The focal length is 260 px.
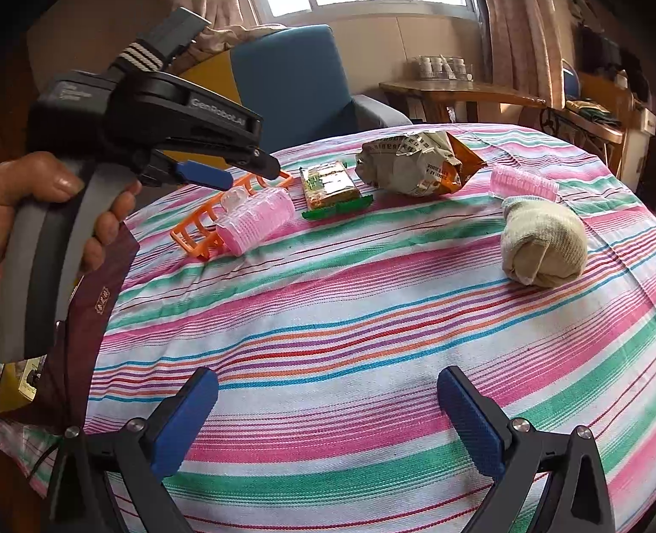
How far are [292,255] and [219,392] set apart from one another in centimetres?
11.3

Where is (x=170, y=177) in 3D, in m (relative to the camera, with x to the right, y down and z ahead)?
(-0.124, -0.074, 0.174)

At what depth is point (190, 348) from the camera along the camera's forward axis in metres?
0.15

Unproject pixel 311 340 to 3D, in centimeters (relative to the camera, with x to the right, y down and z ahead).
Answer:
(-0.9, 4.0, 13.7)

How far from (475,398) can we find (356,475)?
2.20 inches

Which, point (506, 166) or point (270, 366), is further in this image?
point (506, 166)

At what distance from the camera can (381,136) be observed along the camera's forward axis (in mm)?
366

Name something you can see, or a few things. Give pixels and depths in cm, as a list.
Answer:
- pink box [259, 218]: 20.7 cm

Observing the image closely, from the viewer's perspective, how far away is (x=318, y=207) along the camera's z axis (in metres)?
0.22

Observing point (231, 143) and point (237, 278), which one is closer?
point (231, 143)

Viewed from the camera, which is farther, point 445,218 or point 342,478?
point 445,218

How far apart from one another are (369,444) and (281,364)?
2.43 inches

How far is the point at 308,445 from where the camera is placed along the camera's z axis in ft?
0.31

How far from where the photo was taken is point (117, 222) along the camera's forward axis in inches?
4.16

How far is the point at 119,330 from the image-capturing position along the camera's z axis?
0.18 m

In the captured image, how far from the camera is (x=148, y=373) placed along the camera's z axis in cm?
14.2

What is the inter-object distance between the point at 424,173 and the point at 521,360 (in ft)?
0.47

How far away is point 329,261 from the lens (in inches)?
7.20
